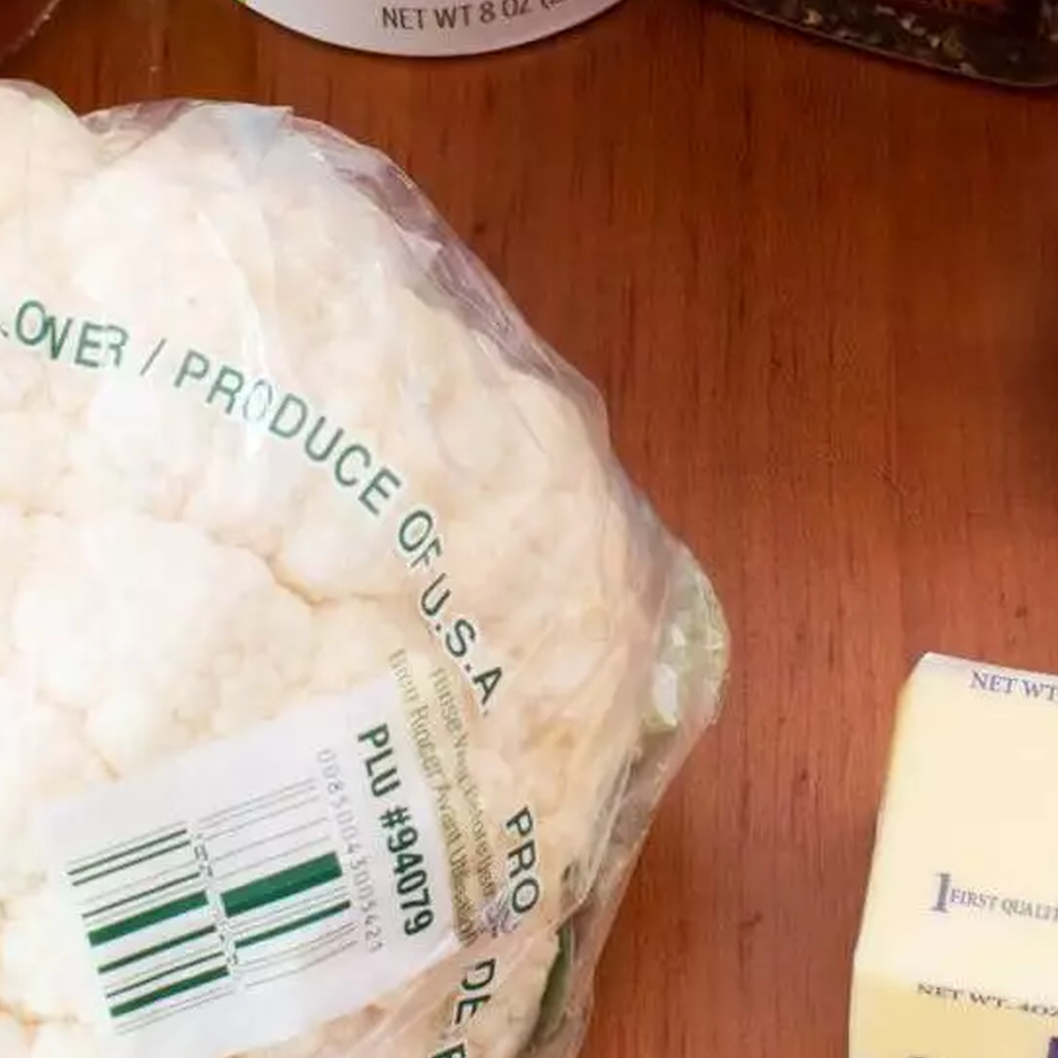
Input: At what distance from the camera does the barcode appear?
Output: Estimated at 548mm.
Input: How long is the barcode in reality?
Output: My estimate is 29mm.
